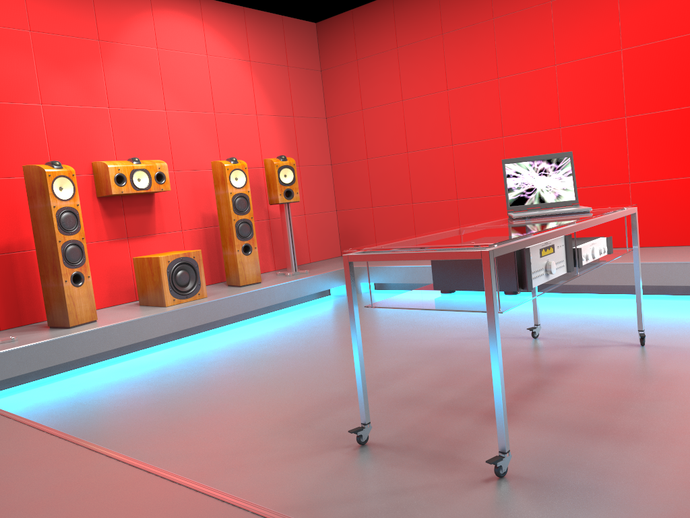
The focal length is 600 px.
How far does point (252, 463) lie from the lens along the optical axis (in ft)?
6.73

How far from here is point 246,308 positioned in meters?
4.53

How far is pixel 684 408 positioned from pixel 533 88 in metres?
3.46

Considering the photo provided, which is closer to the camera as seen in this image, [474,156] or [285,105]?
[474,156]

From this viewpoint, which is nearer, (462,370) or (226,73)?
(462,370)

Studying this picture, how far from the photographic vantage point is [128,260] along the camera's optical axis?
4653mm

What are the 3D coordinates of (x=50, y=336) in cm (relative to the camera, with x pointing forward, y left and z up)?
(355, 175, -46)

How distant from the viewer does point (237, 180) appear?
485cm

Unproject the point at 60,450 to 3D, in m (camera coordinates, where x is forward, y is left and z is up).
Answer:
(1.69, 0.80, -0.54)

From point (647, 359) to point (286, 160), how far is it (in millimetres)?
3410

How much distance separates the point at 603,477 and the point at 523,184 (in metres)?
1.60

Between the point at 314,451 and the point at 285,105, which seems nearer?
the point at 314,451

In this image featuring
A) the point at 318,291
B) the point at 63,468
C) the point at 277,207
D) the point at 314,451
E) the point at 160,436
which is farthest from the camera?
the point at 277,207

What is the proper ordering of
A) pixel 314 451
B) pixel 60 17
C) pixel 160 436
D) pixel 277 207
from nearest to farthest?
pixel 314 451, pixel 160 436, pixel 60 17, pixel 277 207

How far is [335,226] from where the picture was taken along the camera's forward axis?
652 centimetres

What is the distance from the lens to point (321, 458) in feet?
6.66

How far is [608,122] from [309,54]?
3.11 metres

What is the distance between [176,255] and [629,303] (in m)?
3.09

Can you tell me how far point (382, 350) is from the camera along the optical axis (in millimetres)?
3366

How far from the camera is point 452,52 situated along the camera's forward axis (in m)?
5.38

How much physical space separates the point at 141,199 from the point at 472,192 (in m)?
2.87

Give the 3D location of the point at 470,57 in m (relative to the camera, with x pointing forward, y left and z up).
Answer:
(5.28, -1.11, 1.78)

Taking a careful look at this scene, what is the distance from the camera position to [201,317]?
422 centimetres
